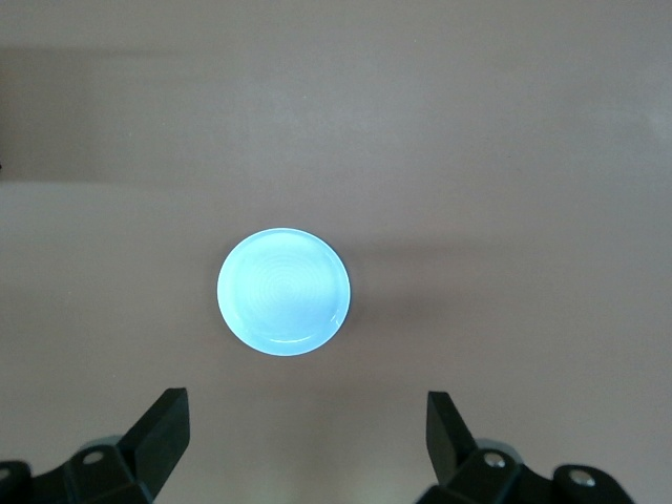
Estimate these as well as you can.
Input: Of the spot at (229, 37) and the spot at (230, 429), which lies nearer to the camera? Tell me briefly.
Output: The spot at (229, 37), I think.
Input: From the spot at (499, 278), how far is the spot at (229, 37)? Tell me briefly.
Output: Around 49cm, point to point.
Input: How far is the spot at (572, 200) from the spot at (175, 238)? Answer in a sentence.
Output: I'd say 56cm.
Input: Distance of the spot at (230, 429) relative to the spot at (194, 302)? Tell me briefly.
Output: Around 21cm, point to point.
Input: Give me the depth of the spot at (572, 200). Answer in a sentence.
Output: Its depth is about 57cm.
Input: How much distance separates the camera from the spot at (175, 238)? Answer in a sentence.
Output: It's 57cm away.
